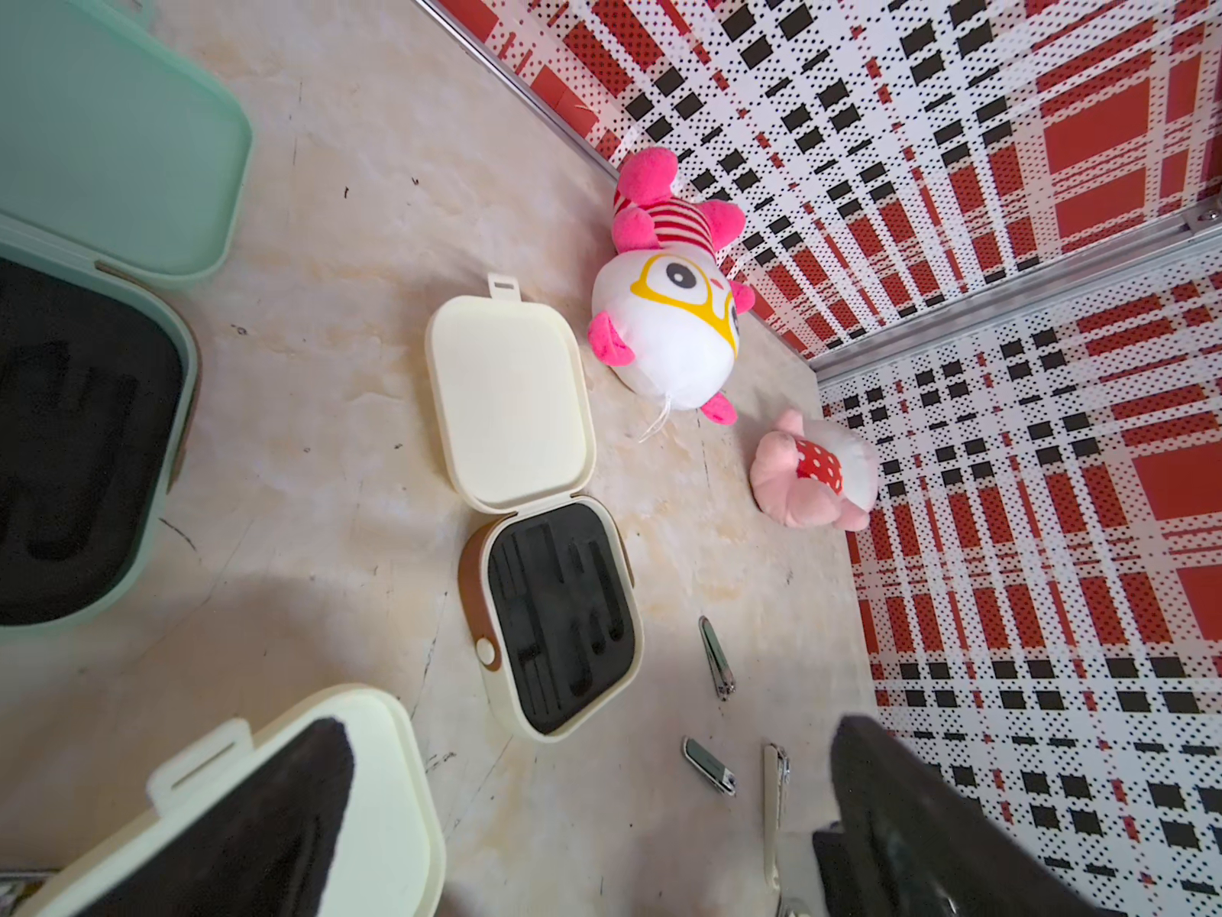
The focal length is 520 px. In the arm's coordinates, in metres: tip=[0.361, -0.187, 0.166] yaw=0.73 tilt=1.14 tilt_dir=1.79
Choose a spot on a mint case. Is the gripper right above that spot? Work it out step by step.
Mint case: pixel (8, 197)
Going straight down, the gripper lands at: (292, 734)
Gap right in the picture ≈ -0.120 m
Gap up in the picture ≈ 0.141 m
Picture right, in the arm's axes = (cos(yaw), sin(yaw)) = (cos(0.73), sin(0.73)) = (0.745, 0.667)
Picture up, in the arm's axes = (-sin(yaw), cos(yaw)) = (-0.667, 0.745)
Move = gap right * picture right + gap up * picture up = -0.120 * (0.745, 0.667) + 0.141 * (-0.667, 0.745) = (-0.183, 0.025) m
New position = tip + move = (0.361, -0.187) + (-0.183, 0.025) = (0.178, -0.162) m
Distance to move = sqrt((-0.183)^2 + 0.025^2) = 0.185 m
Lined up (within 0.02 m)? 0.185 >= 0.02, so no
